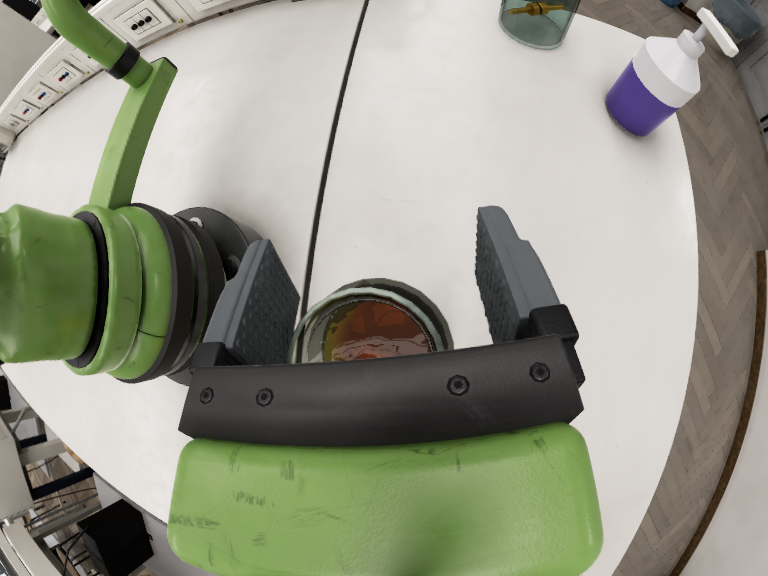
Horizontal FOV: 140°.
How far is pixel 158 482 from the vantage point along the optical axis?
0.309m

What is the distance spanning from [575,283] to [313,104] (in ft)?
1.084

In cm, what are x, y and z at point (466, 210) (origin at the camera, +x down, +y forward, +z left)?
(-7.1, 27.6, -7.6)

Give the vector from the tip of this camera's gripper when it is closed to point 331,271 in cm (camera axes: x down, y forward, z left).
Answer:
(-0.2, 15.9, 4.6)

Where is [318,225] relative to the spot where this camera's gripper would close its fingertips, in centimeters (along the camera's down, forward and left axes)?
(-5.0, 17.9, 6.4)

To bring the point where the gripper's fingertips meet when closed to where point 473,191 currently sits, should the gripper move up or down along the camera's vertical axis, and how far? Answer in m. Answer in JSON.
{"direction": "up", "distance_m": 0.077}

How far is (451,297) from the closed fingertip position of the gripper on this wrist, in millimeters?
157

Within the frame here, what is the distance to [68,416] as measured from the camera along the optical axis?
35.0cm

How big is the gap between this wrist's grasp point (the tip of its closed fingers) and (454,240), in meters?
0.162

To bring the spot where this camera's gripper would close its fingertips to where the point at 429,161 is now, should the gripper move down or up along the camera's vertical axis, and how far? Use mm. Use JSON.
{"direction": "up", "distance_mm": 108}

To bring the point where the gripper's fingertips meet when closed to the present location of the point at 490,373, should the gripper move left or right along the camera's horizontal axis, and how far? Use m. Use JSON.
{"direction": "right", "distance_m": 0.025}

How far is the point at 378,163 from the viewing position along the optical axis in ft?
0.952

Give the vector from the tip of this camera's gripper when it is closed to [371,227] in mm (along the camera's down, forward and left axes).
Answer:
(-43, 156, 9)

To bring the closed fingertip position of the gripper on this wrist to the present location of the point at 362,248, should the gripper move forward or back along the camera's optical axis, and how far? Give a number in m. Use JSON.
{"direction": "forward", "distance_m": 0.156}

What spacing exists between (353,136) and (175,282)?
22.0 cm

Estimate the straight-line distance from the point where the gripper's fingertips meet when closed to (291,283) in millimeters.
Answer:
41

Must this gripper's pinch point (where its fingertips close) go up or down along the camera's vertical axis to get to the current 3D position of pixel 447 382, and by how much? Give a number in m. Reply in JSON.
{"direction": "down", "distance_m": 0.033}

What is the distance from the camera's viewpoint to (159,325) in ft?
0.544

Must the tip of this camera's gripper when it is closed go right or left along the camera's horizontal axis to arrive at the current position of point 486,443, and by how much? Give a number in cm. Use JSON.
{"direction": "right", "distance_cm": 2.2}

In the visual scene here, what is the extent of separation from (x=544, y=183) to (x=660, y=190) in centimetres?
15.8
